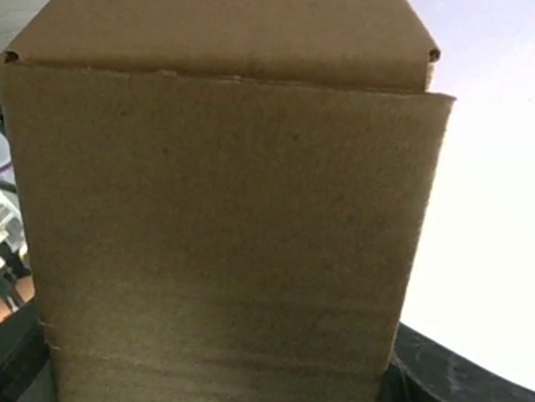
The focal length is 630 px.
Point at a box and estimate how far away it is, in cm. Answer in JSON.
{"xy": [226, 127], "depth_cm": 7.6}
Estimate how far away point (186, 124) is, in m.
0.077
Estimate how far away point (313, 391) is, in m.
0.100
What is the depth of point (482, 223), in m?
0.778
